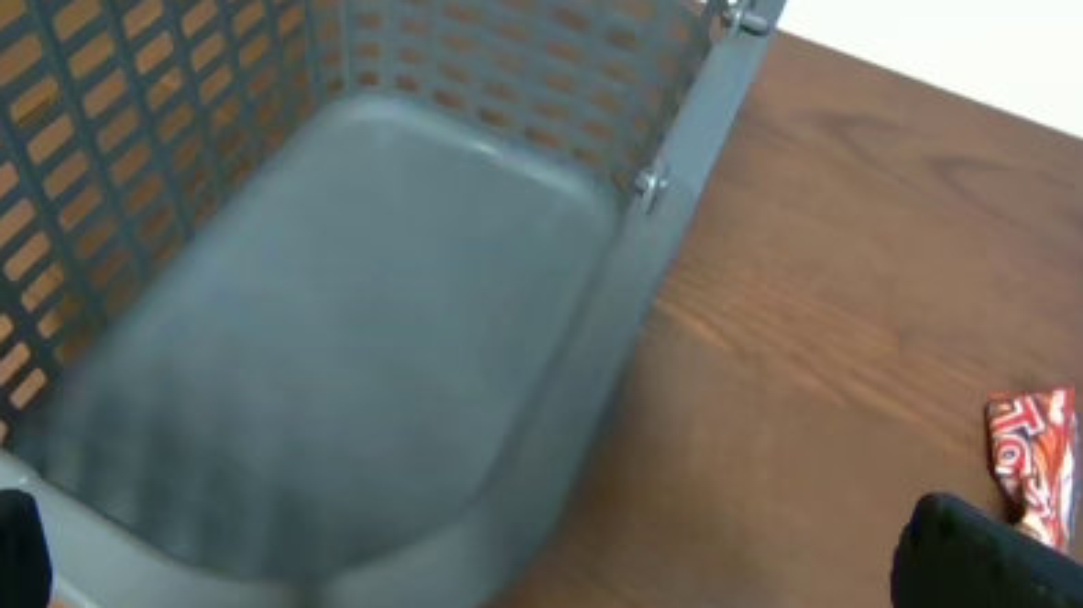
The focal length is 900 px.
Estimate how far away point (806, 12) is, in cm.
75.6
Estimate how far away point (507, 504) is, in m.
0.20
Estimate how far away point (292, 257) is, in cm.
55.5
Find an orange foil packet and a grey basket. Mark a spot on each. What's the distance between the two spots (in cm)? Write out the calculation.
Orange foil packet: pixel (1029, 419), depth ≈ 50.3 cm
Grey basket: pixel (149, 196), depth ≈ 50.8 cm
Offset in the image plane ≈ 51.5 cm
Depth offset = 50.8 - 50.3 = 0.5 cm
Distance = √(offset in the image plane² + depth offset²) = √(51.5² + 0.5²) = 51.5 cm
